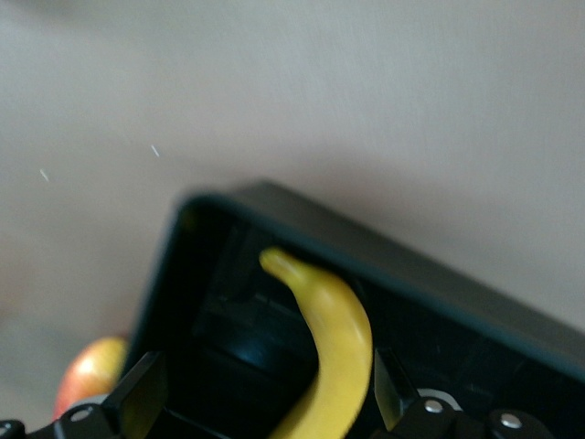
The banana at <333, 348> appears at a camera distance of 9.0 inches.
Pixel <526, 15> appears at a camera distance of 7.6 inches.
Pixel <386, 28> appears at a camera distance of 8.0 inches.
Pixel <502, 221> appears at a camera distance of 8.9 inches.
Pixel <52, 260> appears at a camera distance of 10.9 inches.
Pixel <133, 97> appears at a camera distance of 9.2 inches.
